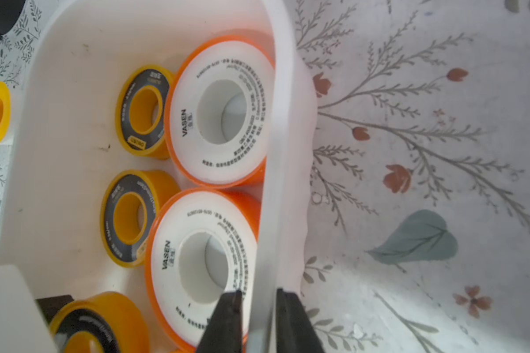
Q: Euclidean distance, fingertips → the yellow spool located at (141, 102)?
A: 13.9cm
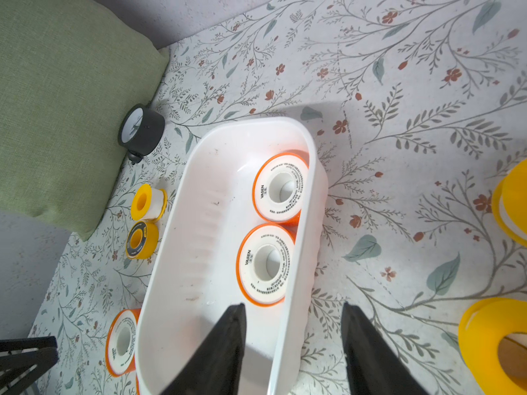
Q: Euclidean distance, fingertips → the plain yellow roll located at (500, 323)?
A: 12.7cm
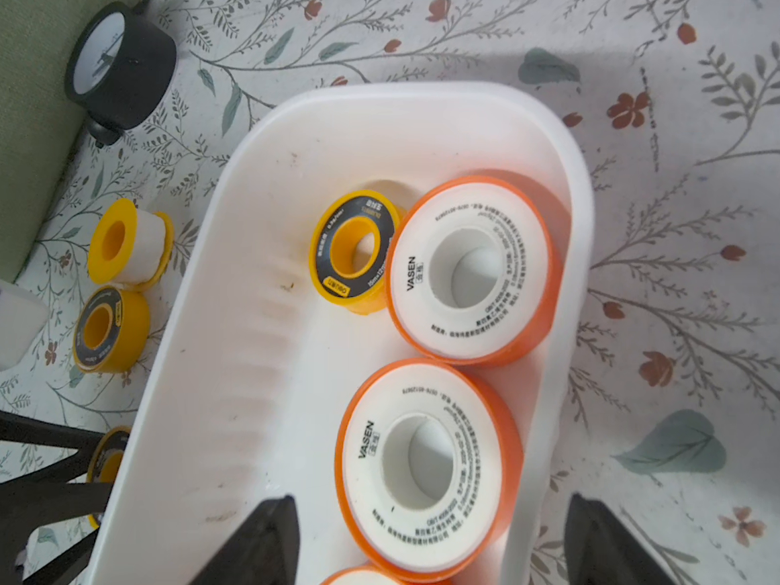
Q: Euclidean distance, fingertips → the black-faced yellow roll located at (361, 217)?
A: 14.9cm
